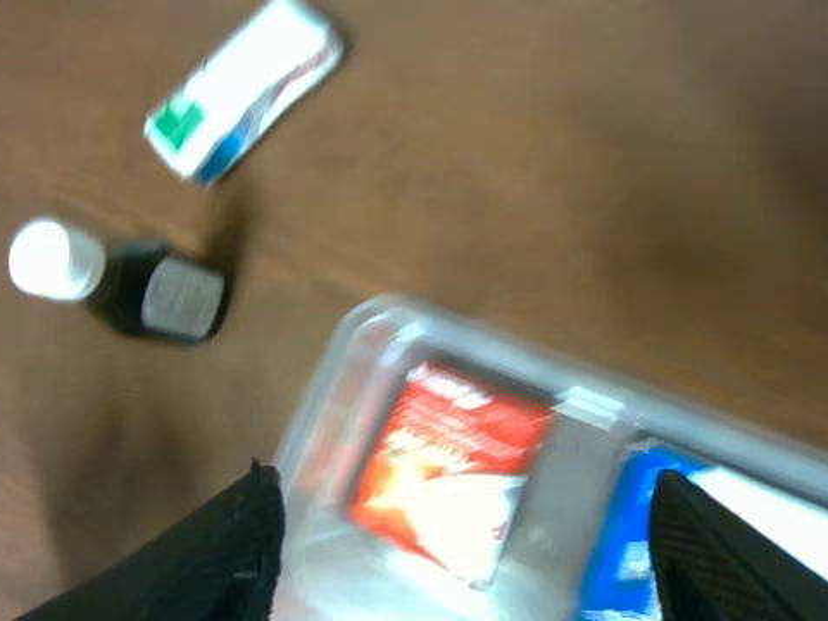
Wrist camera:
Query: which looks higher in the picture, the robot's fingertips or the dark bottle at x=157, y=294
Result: The dark bottle at x=157, y=294 is higher in the picture.
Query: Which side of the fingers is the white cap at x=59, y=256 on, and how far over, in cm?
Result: 17.2 centimetres to the left.
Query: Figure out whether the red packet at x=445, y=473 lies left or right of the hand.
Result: That's left.
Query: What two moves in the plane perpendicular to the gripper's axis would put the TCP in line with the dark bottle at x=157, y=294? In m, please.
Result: Shift 0.157 metres to the left and 0.040 metres down.
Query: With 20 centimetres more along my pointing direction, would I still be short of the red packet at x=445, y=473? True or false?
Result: False.
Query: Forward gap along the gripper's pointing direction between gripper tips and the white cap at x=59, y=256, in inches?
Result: About 5.9 inches along the axis.
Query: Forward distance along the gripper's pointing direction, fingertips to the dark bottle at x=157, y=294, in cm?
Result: 18.7 centimetres along the approach axis.
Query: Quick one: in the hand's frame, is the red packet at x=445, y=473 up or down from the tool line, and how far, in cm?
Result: The up/down move of the end effector in its own frame that lines it up with the red packet at x=445, y=473 is 10.7 centimetres down.
